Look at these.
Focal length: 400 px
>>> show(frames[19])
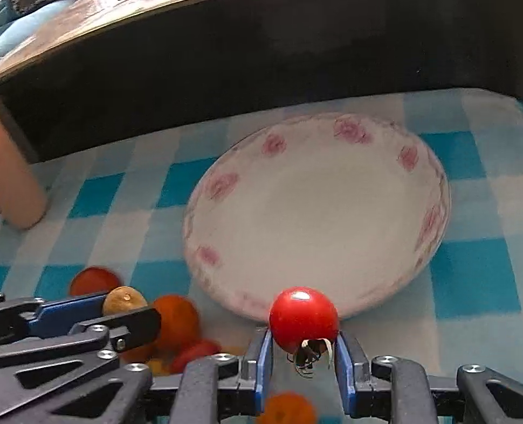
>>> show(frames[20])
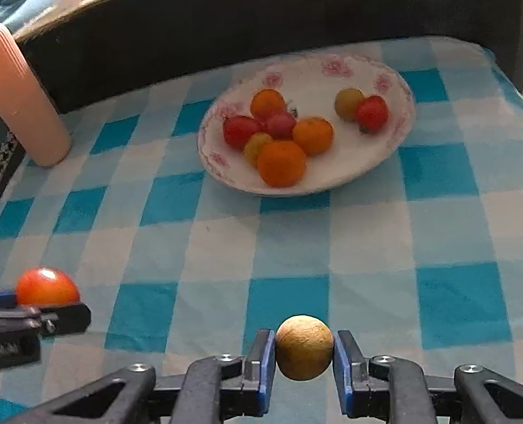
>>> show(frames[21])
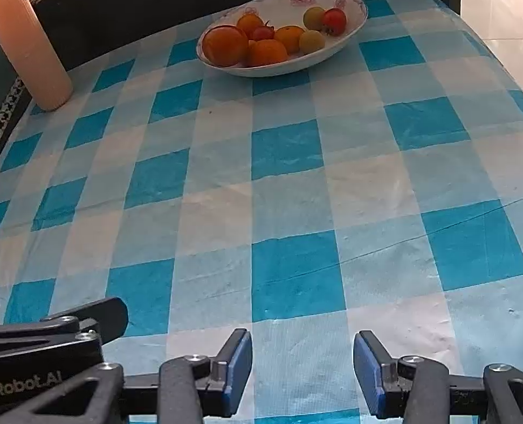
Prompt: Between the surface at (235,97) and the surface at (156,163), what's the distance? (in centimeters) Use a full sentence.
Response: The surface at (235,97) and the surface at (156,163) sit about 10 cm from each other.

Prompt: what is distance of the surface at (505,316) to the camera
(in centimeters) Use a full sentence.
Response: The distance between the lens and the surface at (505,316) is 19 cm.

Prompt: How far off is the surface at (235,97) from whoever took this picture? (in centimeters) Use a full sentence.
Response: The camera sees the surface at (235,97) at a depth of 38 cm.

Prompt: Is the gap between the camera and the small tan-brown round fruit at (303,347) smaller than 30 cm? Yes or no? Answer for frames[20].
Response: yes

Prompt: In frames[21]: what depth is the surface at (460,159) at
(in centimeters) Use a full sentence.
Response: The range from the camera to the surface at (460,159) is 26 cm.

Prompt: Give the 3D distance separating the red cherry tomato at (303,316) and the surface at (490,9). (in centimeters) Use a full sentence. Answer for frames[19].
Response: The direct distance between the red cherry tomato at (303,316) and the surface at (490,9) works out to 31 cm.

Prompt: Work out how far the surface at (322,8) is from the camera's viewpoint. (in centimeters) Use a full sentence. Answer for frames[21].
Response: By my estimate, the surface at (322,8) is 43 cm from the camera.

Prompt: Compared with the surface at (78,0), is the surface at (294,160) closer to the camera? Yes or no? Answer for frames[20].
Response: yes

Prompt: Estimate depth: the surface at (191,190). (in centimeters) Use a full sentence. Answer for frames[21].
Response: The z-distance from the camera to the surface at (191,190) is 32 cm.

